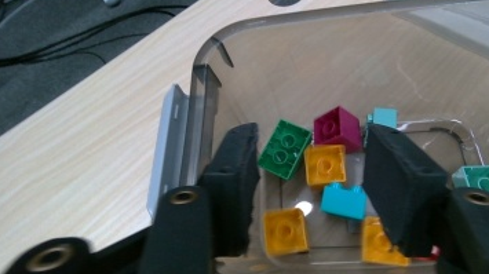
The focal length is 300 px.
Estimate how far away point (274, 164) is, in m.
0.262
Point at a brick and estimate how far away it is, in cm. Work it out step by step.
Location: (325, 165)
Edge pixels: (324, 144), (326, 184)
Apparent size = √((326 − 324)² + (184 − 144)²) = 40 px
Real size ≈ 3.4 cm
Depth = focal length × real size ÷ apparent size = 300 × 3.4 ÷ 40 = 25.5 cm
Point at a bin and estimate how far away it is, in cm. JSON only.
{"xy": [420, 57], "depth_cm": 22.1}
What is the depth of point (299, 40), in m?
0.203
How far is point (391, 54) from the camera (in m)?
0.218
